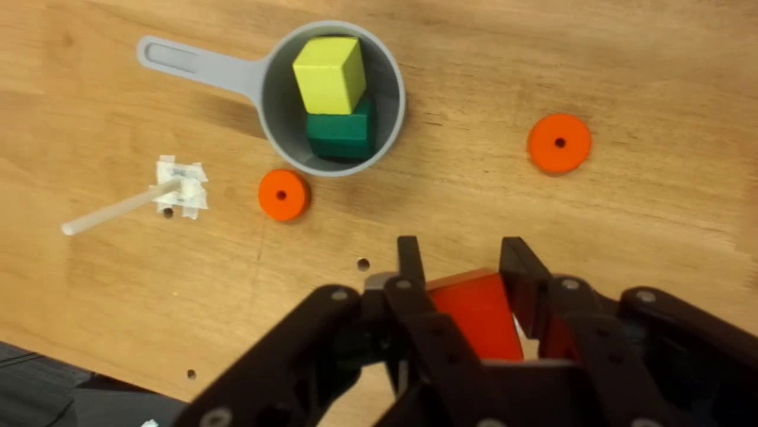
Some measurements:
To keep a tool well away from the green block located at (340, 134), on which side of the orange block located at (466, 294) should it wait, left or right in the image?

right

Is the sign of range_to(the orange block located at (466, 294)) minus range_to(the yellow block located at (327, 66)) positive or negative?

negative

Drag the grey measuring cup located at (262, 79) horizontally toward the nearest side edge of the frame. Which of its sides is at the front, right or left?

left

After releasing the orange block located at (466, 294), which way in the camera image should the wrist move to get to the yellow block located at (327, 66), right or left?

left

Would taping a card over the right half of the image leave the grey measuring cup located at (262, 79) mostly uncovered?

yes

